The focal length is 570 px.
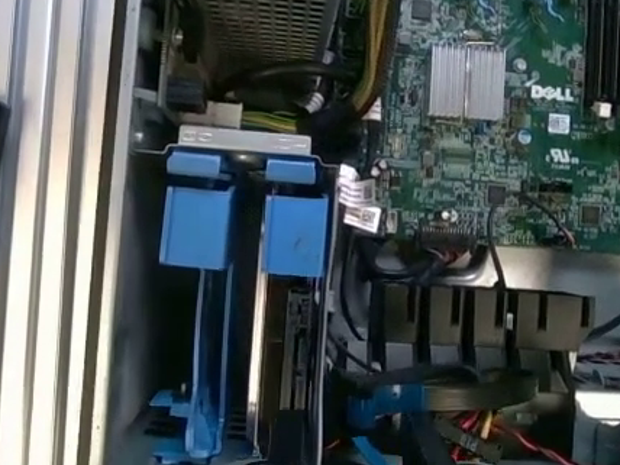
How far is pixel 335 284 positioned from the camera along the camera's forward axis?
0.33 metres

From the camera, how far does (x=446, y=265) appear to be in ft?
1.08

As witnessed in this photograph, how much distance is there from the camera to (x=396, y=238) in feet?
1.07

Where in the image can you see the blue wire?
(377, 410)

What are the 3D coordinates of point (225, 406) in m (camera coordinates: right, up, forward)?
(-0.033, -0.068, 0.227)

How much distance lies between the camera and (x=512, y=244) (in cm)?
33.2

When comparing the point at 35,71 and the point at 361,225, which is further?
the point at 35,71

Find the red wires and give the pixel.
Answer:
(543, 448)

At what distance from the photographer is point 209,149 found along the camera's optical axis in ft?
0.62

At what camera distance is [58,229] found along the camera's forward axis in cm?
34.1

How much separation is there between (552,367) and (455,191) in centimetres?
11.3

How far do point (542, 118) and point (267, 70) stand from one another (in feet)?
0.58

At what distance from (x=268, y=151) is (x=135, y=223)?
4.9 centimetres

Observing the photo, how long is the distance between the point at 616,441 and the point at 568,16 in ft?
0.77

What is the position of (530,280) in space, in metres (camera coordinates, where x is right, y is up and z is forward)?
(0.133, -0.029, 0.344)

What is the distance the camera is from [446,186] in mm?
328

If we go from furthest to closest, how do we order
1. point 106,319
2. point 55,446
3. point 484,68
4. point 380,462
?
point 55,446 > point 484,68 > point 380,462 > point 106,319

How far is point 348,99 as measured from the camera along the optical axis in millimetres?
255

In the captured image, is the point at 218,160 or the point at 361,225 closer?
the point at 218,160
